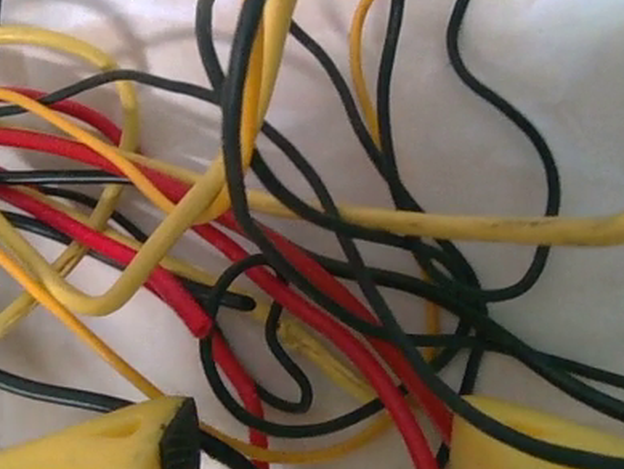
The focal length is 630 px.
Q: Where along the depth axis is the spot at pixel (x=446, y=314), counting from the camera in m? No need to be exact. Just the number.
A: 0.10
Q: What's the length of the vector from the spot at pixel (x=446, y=314) to the spot at pixel (x=453, y=195) in m? No need to be exact. Just the number.
A: 0.02
Q: Find the depth of the spot at pixel (x=284, y=331). Report lengths in m. No need to be exact. Just the number.
A: 0.11
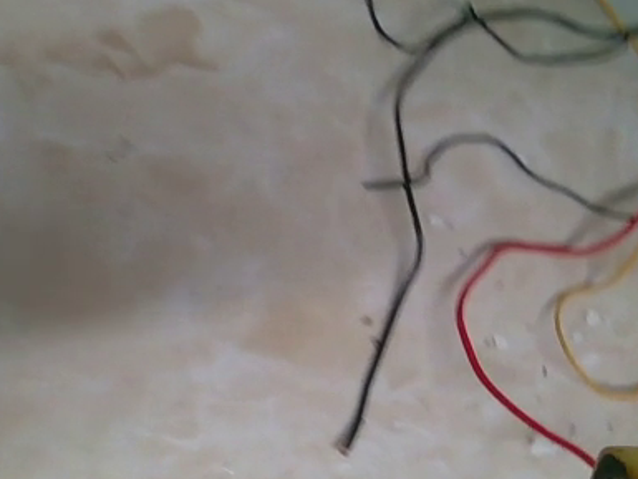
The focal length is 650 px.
Q: Where along the depth axis is the spot at pixel (x=574, y=0), counting from the camera in m? No need to be exact. Just the number.
A: 0.31
Q: What's the length of the vector from the spot at pixel (x=618, y=30) to the spot at pixel (x=493, y=277) in m? No need to be exact. Just the number.
A: 0.14
Q: Find the depth of the spot at pixel (x=35, y=287). Report lengths in m. No need to be exact. Just the number.
A: 0.21
